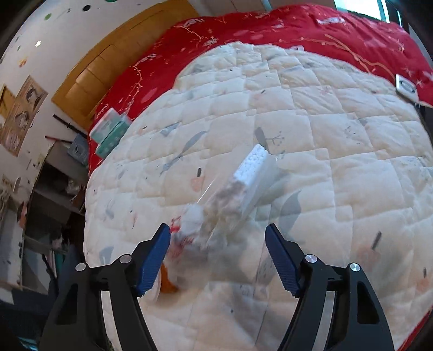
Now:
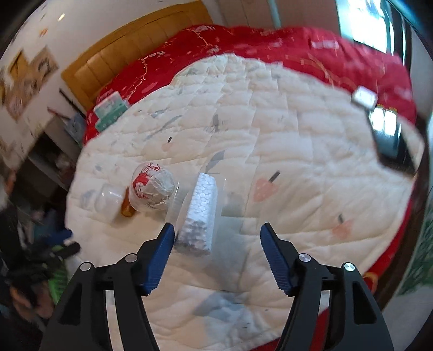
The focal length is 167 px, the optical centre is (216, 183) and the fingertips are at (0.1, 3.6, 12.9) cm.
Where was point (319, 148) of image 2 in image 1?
[404, 179]
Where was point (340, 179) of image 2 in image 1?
[425, 219]
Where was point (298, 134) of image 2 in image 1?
[375, 156]
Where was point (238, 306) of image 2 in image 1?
out of view
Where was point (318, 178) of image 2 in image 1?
[410, 228]
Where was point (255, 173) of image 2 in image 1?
[352, 238]
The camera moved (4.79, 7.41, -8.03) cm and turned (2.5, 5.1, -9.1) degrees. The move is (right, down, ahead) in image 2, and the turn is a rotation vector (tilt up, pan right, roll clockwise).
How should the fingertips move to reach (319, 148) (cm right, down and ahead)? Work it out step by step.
Match in image 1: (404, 179)
Lens distortion: too large to triangulate
Depth by eye: about 17.9 cm
Right of the camera: about 13.2 cm
Down from the camera: about -4.5 cm
Offset = (right, down, depth) - fingertips = (13.2, -4.5, 17.9) - (0.1, 3.6, 12.9) = (13.1, -8.1, 5.0) cm
Between the fingers? no
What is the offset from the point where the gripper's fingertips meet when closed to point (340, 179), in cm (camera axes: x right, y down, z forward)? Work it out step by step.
Match in image 1: (425, 219)
Lens distortion: too large to triangulate
Depth by eye: about 14.6 cm
Right of the camera: about 13.7 cm
Down from the camera: about -0.4 cm
Offset = (right, down, depth) - fingertips = (13.7, -0.4, 14.6) - (0.1, 3.6, 12.9) = (13.6, -4.0, 1.7) cm
Between the fingers? no
